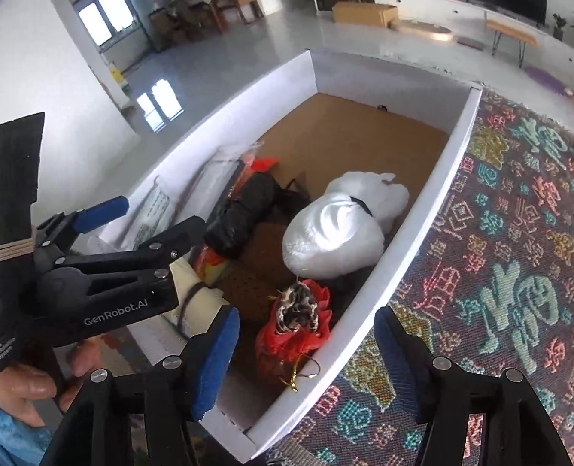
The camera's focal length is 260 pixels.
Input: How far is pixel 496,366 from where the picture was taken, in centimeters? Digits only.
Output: 18.0
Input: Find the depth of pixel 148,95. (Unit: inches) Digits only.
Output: 98.4
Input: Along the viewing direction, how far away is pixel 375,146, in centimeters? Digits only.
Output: 36.1
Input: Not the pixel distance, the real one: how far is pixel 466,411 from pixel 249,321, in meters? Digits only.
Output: 0.198
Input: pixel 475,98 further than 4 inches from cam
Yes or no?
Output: yes
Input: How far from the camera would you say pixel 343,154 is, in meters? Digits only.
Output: 0.365
